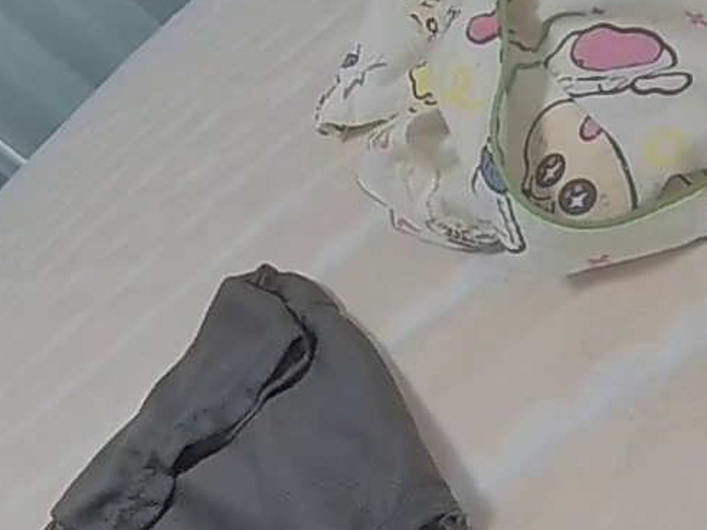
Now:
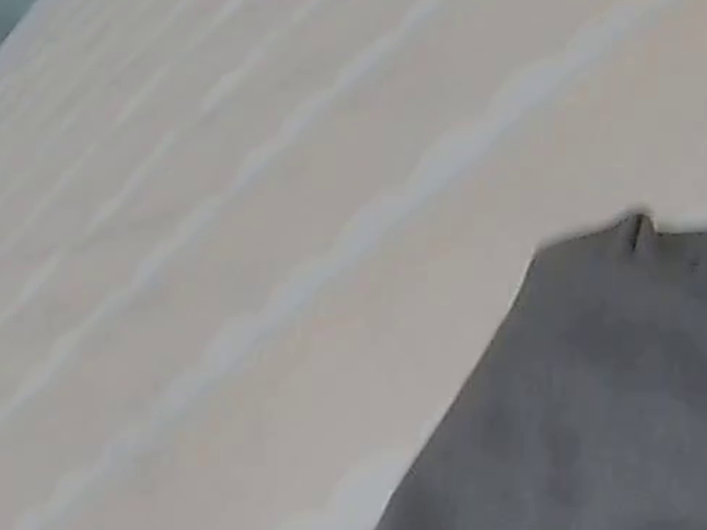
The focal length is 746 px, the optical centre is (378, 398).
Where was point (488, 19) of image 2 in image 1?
[286, 163]
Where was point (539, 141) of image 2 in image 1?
[270, 234]
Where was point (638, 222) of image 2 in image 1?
[264, 270]
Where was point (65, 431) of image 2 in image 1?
[64, 364]
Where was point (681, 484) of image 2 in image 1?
[221, 368]
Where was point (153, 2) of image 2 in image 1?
[178, 99]
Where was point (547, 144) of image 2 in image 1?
[271, 236]
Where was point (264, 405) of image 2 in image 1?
[143, 349]
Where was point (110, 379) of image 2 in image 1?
[90, 338]
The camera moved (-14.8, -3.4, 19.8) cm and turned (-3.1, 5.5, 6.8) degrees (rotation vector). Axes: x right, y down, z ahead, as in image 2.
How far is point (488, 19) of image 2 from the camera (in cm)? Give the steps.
Same point in image 1: (286, 163)
Lens distortion: too large to triangulate
Estimated depth: about 22.0 cm
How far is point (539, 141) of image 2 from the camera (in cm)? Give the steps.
Same point in image 1: (270, 234)
Lens distortion: too large to triangulate
Estimated depth: about 18.4 cm
